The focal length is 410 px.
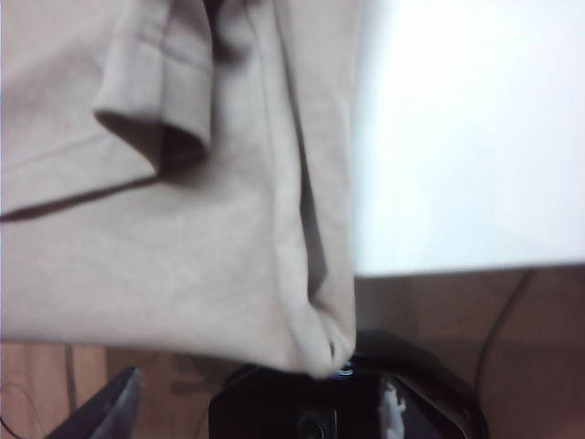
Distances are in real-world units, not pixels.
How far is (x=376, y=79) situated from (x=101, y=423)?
11.0 cm

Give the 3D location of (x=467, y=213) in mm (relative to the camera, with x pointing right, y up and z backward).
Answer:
(46, 1, -113)

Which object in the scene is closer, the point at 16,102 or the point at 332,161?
the point at 332,161

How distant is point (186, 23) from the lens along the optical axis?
0.118 meters

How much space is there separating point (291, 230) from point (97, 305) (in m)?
0.090

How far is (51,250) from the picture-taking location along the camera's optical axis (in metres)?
0.171

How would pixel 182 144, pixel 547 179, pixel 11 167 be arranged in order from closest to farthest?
1. pixel 547 179
2. pixel 182 144
3. pixel 11 167

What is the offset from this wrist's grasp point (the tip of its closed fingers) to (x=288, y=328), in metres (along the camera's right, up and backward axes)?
(0.006, 0.005, -0.026)

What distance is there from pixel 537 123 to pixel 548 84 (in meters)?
0.010

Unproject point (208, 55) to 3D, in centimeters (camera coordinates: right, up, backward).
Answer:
(-2.7, 4.9, -12.5)

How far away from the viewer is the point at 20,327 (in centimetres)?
17.5

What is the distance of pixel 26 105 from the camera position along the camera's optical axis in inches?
7.16

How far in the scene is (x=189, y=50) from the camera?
0.120 metres

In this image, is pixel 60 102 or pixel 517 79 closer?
pixel 517 79

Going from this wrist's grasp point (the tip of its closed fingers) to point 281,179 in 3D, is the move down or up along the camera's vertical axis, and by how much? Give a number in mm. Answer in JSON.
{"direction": "up", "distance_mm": 48}

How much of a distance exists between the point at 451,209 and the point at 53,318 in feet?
0.506

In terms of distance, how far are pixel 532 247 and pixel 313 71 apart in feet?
0.243

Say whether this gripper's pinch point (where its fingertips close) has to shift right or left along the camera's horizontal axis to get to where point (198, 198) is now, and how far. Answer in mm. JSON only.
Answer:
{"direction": "left", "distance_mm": 26}

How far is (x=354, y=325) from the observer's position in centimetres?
11.4

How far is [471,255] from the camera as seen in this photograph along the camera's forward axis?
0.112m

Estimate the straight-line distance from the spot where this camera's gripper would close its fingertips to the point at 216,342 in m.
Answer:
0.041

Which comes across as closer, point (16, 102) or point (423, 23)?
point (423, 23)

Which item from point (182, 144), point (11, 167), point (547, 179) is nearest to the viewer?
point (547, 179)

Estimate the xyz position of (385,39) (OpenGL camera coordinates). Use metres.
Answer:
(0.026, 0.053, -0.124)

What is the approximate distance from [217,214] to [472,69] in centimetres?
9.1

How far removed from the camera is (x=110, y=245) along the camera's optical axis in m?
0.160

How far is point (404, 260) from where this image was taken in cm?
11.9
